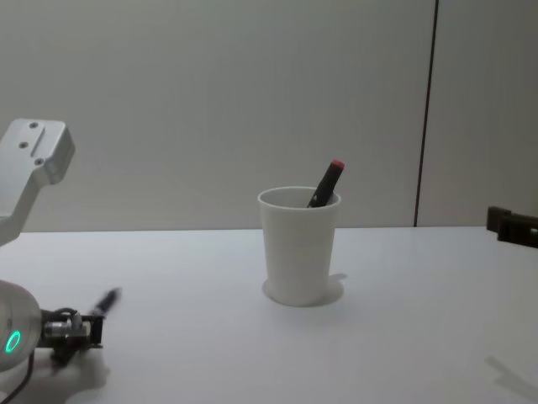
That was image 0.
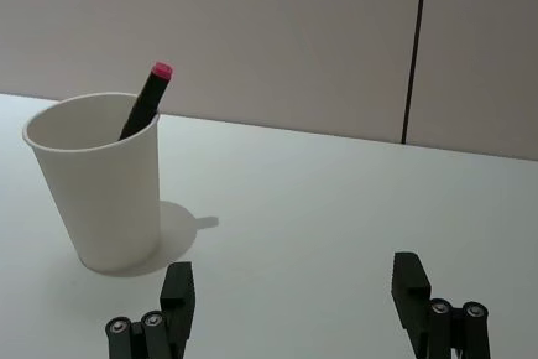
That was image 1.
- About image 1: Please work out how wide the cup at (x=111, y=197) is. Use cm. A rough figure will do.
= 7
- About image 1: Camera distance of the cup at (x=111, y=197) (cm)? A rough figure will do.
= 31
